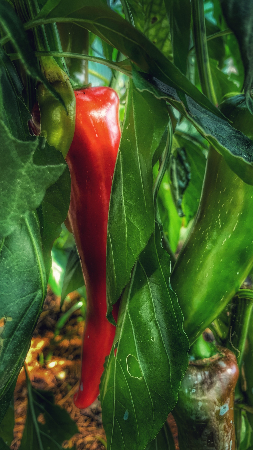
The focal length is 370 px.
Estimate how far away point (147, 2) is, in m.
0.249
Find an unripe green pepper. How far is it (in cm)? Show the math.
Pixel: (56, 110)
Endpoints: (51, 57), (64, 156)
Size in the image = √((64 − 51)² + (156 − 57)²) = 100 px
True size ≈ 5.1 cm
Depth = focal length × true size / size in the image = 370 × 5.1 / 100 = 18.9 cm
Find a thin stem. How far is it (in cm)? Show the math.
Pixel: (79, 56)
Endpoints: (10, 53), (129, 65)
Size in the image = √((129 − 10)² + (65 − 53)²) = 120 px
True size ≈ 6.1 cm
Depth = focal length × true size / size in the image = 370 × 6.1 / 120 = 18.8 cm
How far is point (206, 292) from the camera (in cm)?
21.5
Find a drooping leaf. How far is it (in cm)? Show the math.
Pixel: (133, 189)
Endpoints: (110, 311), (147, 93)
Size in the image = √((147 − 110)² + (311 − 93)²) = 221 px
True size ≈ 10.7 cm
Depth = focal length × true size / size in the image = 370 × 10.7 / 221 = 17.9 cm
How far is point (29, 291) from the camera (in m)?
0.169
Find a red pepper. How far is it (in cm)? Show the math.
Pixel: (92, 222)
Endpoints: (86, 406), (95, 89)
Size in the image = √((95 − 86)² + (406 − 89)²) = 317 px
True size ≈ 20.4 cm
Depth = focal length × true size / size in the image = 370 × 20.4 / 317 = 23.8 cm
